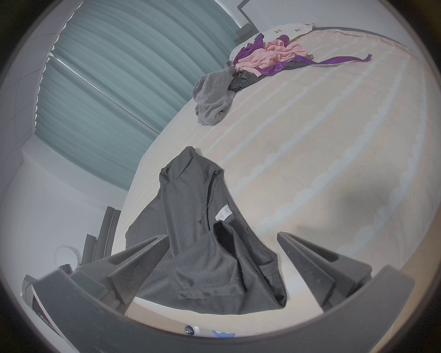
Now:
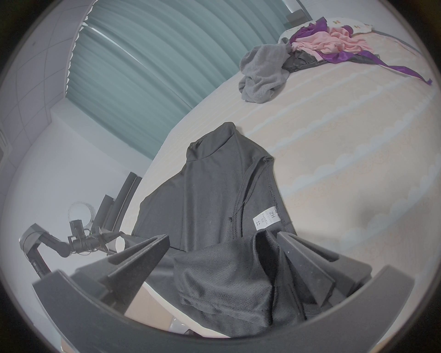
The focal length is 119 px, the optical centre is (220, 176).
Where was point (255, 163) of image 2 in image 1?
[210, 177]
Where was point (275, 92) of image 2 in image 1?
[223, 113]
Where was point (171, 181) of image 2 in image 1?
[150, 206]
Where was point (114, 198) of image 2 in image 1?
[97, 237]
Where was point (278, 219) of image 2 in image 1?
[231, 212]
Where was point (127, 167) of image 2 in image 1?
[104, 202]
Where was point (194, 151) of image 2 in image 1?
[165, 175]
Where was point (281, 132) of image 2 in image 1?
[227, 148]
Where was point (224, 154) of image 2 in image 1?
[189, 174]
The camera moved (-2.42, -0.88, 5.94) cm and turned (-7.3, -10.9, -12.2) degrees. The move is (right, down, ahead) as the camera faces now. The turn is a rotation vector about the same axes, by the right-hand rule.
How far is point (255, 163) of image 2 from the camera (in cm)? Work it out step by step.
Match in image 1: (210, 177)
Lens distortion: small
Corrected for the turn = (210, 177) rotated by (7.3, 10.9, 12.2) degrees = (234, 162)
Shift in x = 234 - 255 = -21 px
Pixels from centre = 234 - 220 = 14 px
Depth = (focal length * move right - pixels from centre * move ahead) / shift = (119 * (-2.42) - 14 * 5.94) / (-21) = (-287.98 - 83.16) / (-21) = -371.14 / (-21) = 17.7 cm
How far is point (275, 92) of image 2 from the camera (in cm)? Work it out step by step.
Match in image 1: (223, 113)
Lens distortion: too large to triangulate
Depth ~ 26.1 cm
